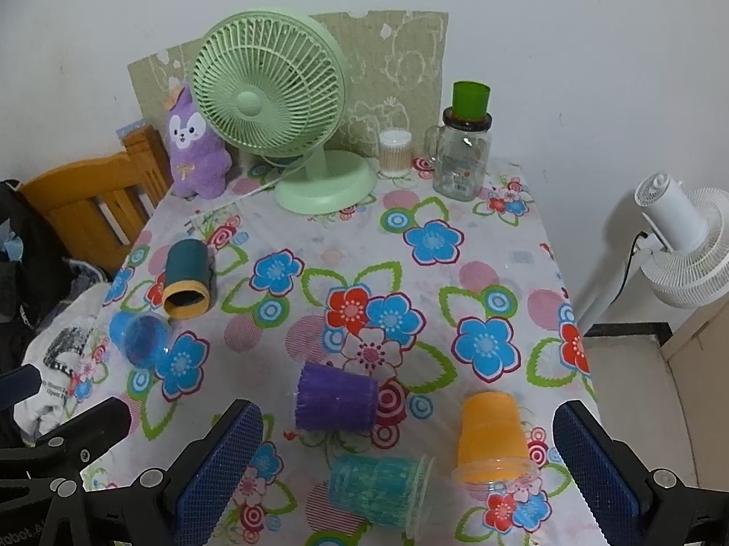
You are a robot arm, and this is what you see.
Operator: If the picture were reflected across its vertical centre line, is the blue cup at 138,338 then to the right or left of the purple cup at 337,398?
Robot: right
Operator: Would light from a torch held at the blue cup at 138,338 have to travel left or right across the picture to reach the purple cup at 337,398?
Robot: right
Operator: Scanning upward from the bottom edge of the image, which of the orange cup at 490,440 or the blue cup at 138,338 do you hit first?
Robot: the orange cup
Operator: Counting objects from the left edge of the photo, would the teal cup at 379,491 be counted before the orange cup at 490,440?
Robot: yes
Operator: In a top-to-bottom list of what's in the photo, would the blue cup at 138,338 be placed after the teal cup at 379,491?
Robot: no
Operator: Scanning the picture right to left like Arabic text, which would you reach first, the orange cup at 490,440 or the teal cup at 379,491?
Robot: the orange cup
